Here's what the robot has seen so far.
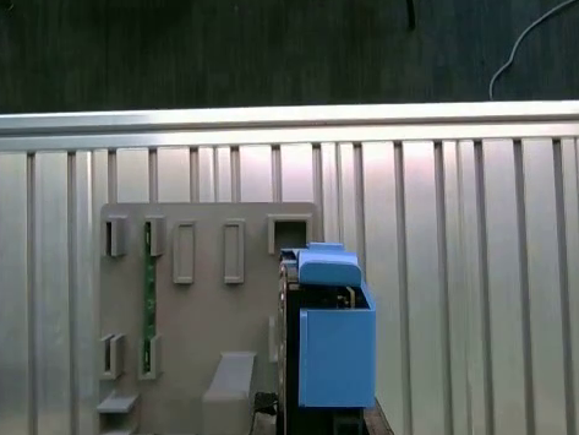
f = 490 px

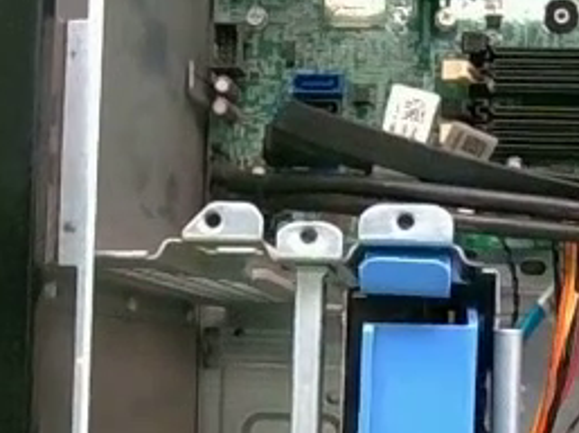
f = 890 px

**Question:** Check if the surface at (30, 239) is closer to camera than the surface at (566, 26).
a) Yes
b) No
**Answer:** a

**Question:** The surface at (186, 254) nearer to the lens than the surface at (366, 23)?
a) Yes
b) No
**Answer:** a

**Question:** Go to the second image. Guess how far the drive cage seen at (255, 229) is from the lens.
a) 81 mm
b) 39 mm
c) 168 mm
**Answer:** c

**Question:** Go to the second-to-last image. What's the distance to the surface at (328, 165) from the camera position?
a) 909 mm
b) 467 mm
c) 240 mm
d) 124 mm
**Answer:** b

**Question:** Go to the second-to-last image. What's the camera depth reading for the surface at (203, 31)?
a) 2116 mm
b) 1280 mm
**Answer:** b

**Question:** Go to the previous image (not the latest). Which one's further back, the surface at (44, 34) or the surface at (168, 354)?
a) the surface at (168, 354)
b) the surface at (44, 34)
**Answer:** b

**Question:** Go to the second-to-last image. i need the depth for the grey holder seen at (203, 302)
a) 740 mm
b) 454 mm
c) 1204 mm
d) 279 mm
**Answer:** b

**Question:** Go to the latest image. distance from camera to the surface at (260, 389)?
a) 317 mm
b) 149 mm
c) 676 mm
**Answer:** a

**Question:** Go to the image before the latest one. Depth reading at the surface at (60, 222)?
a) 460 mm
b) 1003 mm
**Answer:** a

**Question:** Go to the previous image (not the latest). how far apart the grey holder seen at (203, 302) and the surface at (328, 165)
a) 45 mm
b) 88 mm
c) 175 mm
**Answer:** c

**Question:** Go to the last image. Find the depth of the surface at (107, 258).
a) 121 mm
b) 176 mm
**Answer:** b

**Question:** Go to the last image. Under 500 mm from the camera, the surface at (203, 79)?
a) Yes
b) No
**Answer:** a

